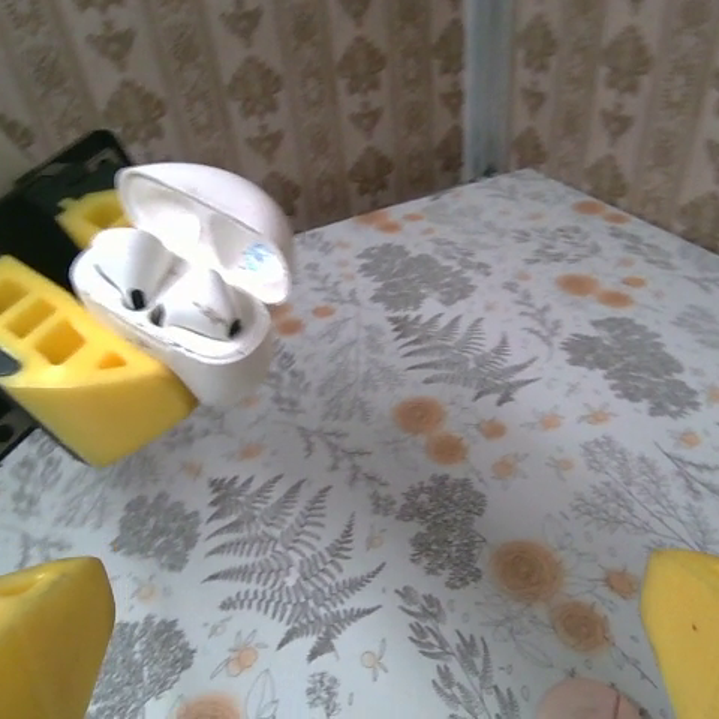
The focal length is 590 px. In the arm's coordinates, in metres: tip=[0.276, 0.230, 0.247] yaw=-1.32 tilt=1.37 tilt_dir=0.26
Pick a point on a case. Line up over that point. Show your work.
Case: pixel (193, 337)
Spot straight below the gripper: below the picture
Offset right in the picture ≈ -0.036 m
Offset up in the picture ≈ 0.045 m
Picture right, in the arm's axes = (cos(yaw), sin(yaw)) = (cos(-1.32), sin(-1.32)) = (0.248, -0.969)
Picture up, in the arm's axes = (-sin(yaw), cos(yaw)) = (0.969, 0.248)
Move = offset right * picture right + offset up * picture up = -0.036 * (0.248, -0.969) + 0.045 * (0.969, 0.248) = (0.035, 0.046) m
Target = tip + move = (0.276, 0.230) + (0.035, 0.046) = (0.311, 0.276) m
Distance to move = sqrt(0.035^2 + 0.046^2) = 0.058 m
Lined up to begin with (within 0.02 m)? 0.058 >= 0.02, so no
